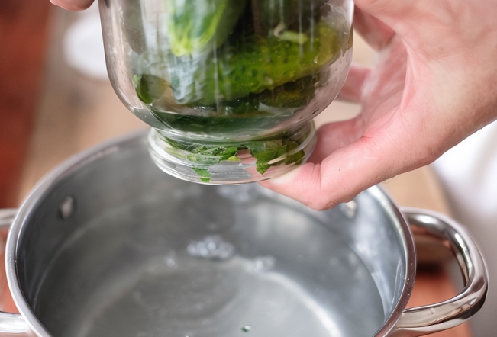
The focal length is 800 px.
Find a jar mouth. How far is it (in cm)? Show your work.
Pixel: (232, 156)
Opposite edges: (153, 159), (311, 152)
Span in the image = √((311 − 153)² + (159 − 152)²) = 158 px
True span ≈ 8.2 cm
Distance from the camera = focal length × true span / span in the image = 800 × 8.2 / 158 = 41.5 cm
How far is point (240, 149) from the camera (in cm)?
40.5
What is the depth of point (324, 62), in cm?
38.3
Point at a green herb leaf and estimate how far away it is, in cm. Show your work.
Pixel: (266, 152)
Opposite edges: (253, 157), (285, 145)
Span in the image = √((285 − 253)² + (157 − 145)²) = 34 px
True span ≈ 1.7 cm
Distance from the camera = focal length × true span / span in the image = 800 × 1.7 / 34 = 40.0 cm
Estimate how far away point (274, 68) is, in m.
0.364
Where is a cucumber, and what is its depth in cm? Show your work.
Pixel: (250, 68)
Opposite edges: (172, 88), (340, 45)
Span in the image = √((340 − 172)² + (88 − 45)²) = 173 px
True span ≈ 7.9 cm
Distance from the camera = focal length × true span / span in the image = 800 × 7.9 / 173 = 36.5 cm
